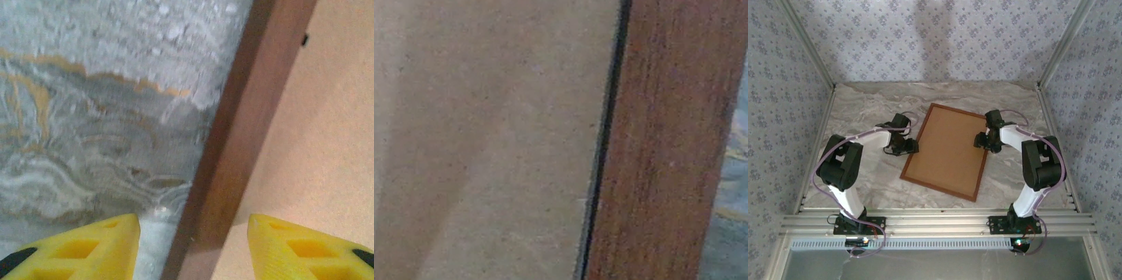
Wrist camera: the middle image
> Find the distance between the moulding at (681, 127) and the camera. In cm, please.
7.8
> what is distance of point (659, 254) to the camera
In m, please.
0.080
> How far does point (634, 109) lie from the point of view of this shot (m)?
0.078
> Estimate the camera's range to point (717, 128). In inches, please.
3.1
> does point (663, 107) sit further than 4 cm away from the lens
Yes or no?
Yes.
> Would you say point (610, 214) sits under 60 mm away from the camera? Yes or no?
No.
